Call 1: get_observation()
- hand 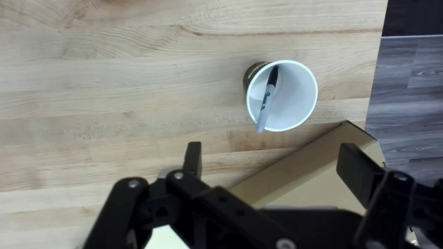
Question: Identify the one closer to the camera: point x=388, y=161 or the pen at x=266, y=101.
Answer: the pen at x=266, y=101

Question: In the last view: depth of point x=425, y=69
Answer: 1358 mm

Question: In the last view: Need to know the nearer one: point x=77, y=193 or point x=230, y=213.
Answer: point x=230, y=213

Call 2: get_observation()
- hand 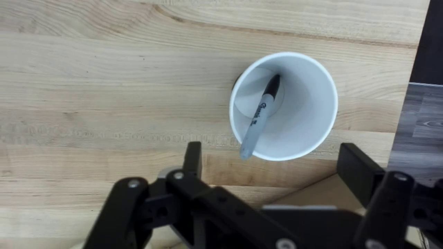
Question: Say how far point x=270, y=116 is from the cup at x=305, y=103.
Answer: 54 mm

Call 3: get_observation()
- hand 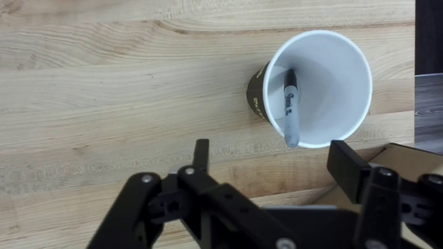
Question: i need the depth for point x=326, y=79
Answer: 243 mm

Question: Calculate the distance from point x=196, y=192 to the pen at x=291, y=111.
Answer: 126 mm

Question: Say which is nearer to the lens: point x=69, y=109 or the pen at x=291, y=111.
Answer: the pen at x=291, y=111

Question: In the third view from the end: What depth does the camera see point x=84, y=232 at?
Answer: 472 mm

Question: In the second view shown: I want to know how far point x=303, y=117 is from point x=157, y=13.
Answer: 189 mm

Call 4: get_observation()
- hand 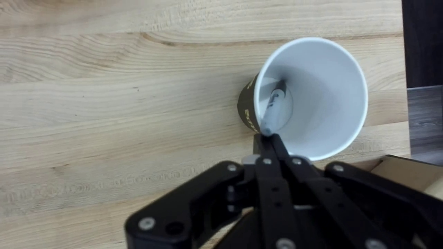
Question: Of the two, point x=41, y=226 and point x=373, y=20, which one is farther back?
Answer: point x=373, y=20

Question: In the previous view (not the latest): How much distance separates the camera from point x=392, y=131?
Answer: 326 mm

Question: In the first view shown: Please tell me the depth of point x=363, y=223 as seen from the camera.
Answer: 78 mm

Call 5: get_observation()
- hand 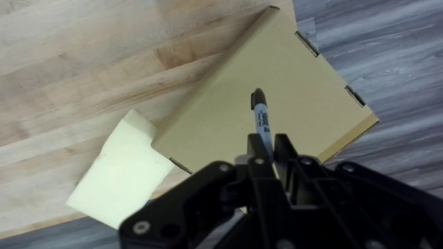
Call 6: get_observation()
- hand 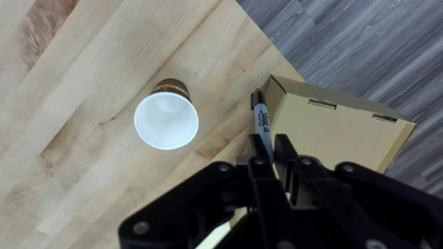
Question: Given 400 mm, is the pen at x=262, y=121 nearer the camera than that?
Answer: yes

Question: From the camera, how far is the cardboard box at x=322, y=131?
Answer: 419 mm

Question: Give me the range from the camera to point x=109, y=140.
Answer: 474 mm

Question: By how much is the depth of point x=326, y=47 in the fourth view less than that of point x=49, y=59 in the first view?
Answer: 180 mm

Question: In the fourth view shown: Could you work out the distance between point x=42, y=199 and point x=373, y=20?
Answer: 413 mm

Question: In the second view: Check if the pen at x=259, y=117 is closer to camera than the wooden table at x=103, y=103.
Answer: yes

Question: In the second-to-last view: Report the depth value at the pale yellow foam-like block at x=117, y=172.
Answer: 499 mm

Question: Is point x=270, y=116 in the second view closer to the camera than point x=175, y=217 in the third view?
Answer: no

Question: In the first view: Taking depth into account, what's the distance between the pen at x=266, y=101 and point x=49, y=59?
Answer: 315 mm

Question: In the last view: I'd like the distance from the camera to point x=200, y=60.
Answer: 427 mm

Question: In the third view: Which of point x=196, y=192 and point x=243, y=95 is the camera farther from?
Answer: point x=243, y=95

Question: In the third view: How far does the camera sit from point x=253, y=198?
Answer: 306 mm

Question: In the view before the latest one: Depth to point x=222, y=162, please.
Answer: 122 mm

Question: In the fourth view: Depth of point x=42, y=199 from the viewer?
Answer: 248 mm

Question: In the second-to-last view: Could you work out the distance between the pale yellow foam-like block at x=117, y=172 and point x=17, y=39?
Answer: 289 mm

